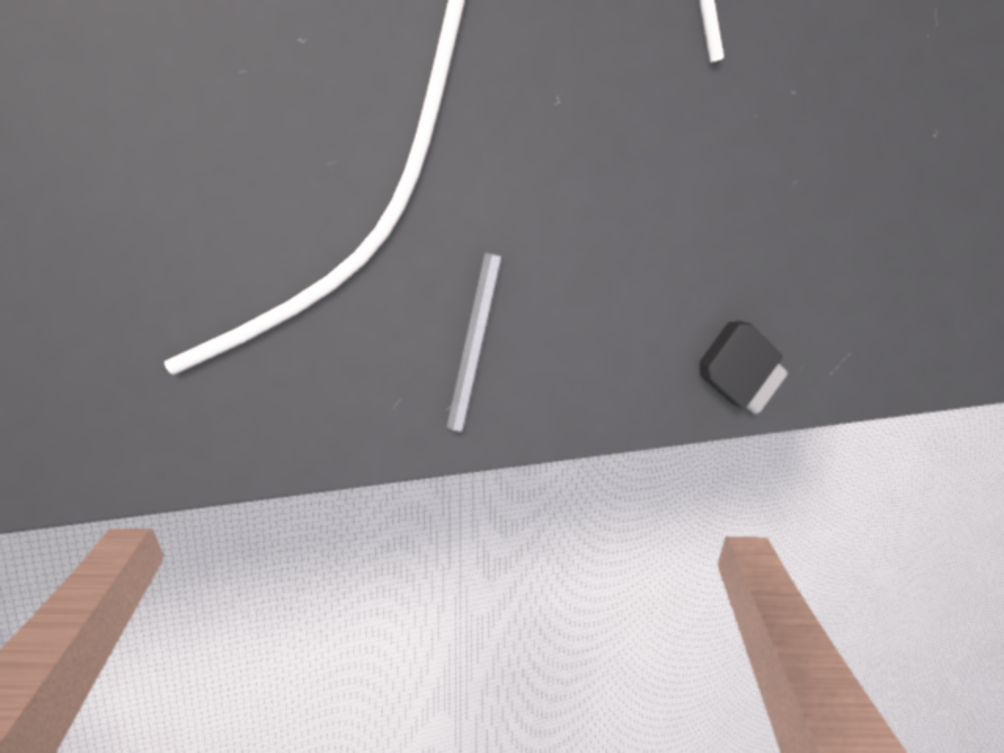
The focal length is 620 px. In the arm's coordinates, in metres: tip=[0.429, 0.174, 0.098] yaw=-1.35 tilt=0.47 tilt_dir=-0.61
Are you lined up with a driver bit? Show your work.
Driver bit: pixel (474, 341)
Spot straight below the gripper: (336, 342)
Error right in the image ≈ 0.060 m
Error up in the image ≈ -0.001 m
Image right, in the arm's axes = (cos(yaw), sin(yaw)) = (cos(-1.35), sin(-1.35)) = (0.219, -0.976)
Image up, in the arm's axes = (-sin(yaw), cos(yaw)) = (0.976, 0.219)
Move = error right * image right + error up * image up = 0.060 * (0.219, -0.976) + (-0.001) * (0.976, 0.219) = (0.012, -0.059) m
Goal = tip + move = (0.429, 0.174) + (0.012, -0.059) = (0.441, 0.115) m
Distance to move = sqrt(0.012^2 + (-0.059)^2) = 0.060 m
Lined up (within 0.02 m)? 0.060 >= 0.02, so no
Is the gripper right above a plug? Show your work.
Plug: pixel (742, 366)
Spot straight below the gripper: (336, 342)
Error right in the image ≈ 0.207 m
Error up in the image ≈ -0.023 m
Image right, in the arm's axes = (cos(yaw), sin(yaw)) = (cos(-1.35), sin(-1.35)) = (0.219, -0.976)
Image up, in the arm's axes = (-sin(yaw), cos(yaw)) = (0.976, 0.219)
Move = error right * image right + error up * image up = 0.207 * (0.219, -0.976) + (-0.023) * (0.976, 0.219) = (0.023, -0.207) m
Goal = tip + move = (0.429, 0.174) + (0.023, -0.207) = (0.452, -0.033) m
Distance to move = sqrt(0.023^2 + (-0.207)^2) = 0.208 m
Lined up (within 0.02 m)? 0.208 >= 0.02, so no
